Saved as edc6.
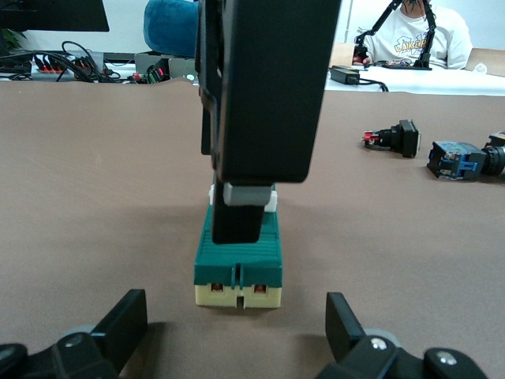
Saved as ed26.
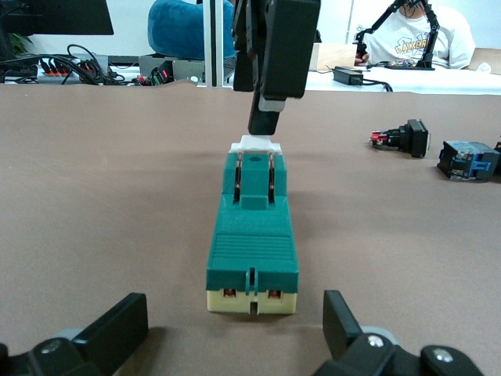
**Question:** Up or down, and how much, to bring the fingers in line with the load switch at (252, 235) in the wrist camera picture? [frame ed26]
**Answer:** 4.0 centimeters up

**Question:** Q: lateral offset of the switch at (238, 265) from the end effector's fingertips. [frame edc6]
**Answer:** 0.3 centimeters right

